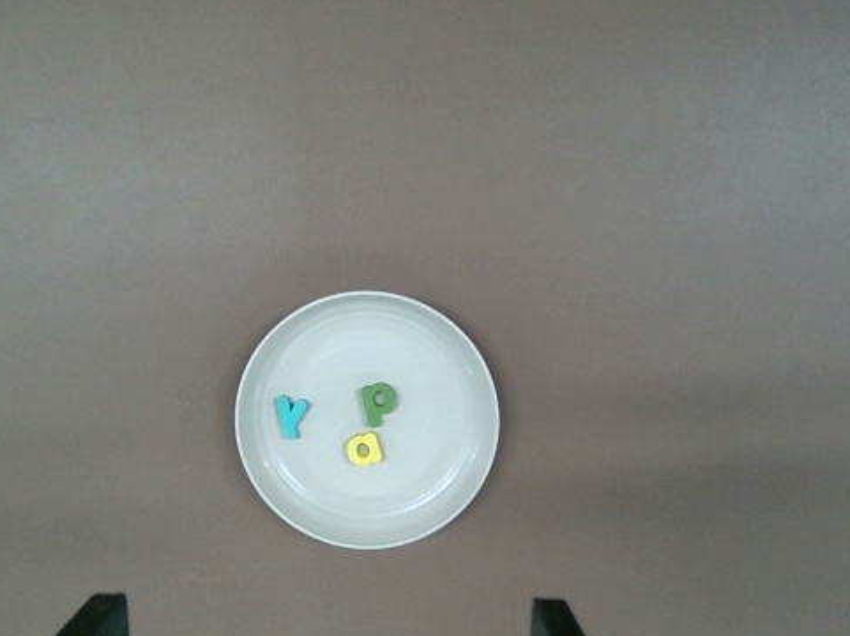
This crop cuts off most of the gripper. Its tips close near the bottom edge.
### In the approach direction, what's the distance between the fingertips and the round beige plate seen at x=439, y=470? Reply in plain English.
Looks like 0.363 meters.

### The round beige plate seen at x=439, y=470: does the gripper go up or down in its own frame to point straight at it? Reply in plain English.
Move down.

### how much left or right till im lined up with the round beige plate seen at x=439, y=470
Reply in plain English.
That's 0.059 meters right.

